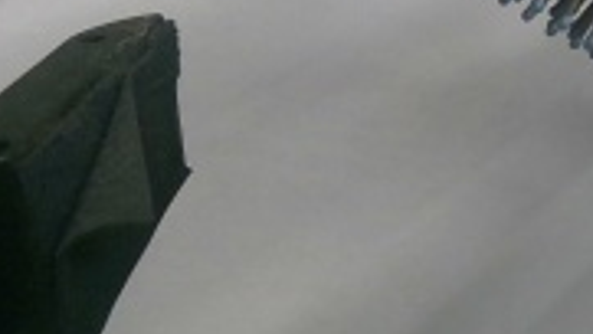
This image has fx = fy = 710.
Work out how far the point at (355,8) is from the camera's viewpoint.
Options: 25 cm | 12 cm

25 cm

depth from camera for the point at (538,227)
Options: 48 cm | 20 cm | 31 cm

20 cm

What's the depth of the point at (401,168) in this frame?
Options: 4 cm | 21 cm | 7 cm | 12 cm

21 cm

